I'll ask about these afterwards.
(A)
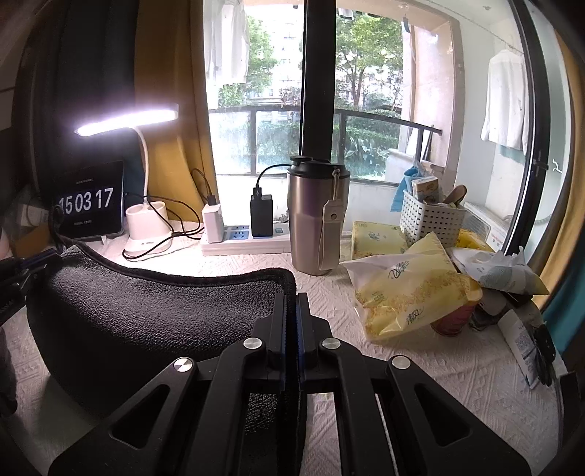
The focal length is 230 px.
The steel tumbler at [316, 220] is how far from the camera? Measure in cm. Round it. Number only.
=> 29
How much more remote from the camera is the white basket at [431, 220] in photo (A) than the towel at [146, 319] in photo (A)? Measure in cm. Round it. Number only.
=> 18
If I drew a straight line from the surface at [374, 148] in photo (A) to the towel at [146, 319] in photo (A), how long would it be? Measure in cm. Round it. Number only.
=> 233
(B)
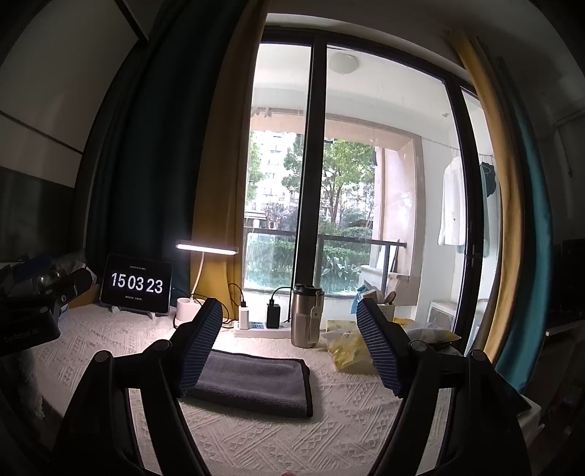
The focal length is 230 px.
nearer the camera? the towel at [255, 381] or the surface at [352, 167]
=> towel at [255, 381]
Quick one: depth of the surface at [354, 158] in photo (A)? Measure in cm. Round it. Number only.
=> 205
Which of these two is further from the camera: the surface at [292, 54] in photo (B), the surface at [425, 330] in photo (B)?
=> surface at [292, 54] in photo (B)
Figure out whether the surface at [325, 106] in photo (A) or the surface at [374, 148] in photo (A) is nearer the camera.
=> surface at [325, 106] in photo (A)
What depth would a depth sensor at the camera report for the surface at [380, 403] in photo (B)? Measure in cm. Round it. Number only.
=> 29
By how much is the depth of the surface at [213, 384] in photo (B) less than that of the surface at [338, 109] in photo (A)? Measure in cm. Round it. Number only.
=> 142
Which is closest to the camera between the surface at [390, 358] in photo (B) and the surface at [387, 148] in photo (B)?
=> surface at [390, 358] in photo (B)
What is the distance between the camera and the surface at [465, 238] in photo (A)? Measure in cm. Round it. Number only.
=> 35
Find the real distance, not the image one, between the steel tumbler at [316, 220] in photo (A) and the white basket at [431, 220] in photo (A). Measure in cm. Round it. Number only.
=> 19
